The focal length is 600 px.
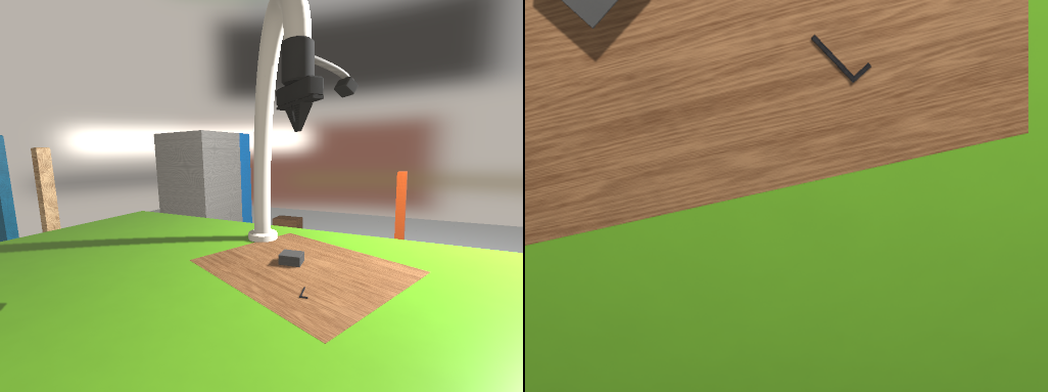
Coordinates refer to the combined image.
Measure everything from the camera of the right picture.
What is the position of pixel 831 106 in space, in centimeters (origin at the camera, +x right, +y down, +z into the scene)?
(3.0, -5.9, 40.8)

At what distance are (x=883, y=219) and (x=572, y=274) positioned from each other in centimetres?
24.9

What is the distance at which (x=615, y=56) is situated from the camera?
0.385 meters

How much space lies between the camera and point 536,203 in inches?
17.25

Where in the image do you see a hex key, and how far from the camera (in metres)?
[838,62], 0.389 metres

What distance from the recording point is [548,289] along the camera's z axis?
1.577 feet

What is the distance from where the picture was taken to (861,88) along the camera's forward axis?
1.320 feet

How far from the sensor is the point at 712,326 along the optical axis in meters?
0.508

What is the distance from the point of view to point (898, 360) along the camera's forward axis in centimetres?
53.8

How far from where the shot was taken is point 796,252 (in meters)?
0.471

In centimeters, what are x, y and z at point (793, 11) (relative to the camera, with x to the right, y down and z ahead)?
(0.4, -11.1, 37.5)

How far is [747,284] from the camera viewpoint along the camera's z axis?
485 millimetres
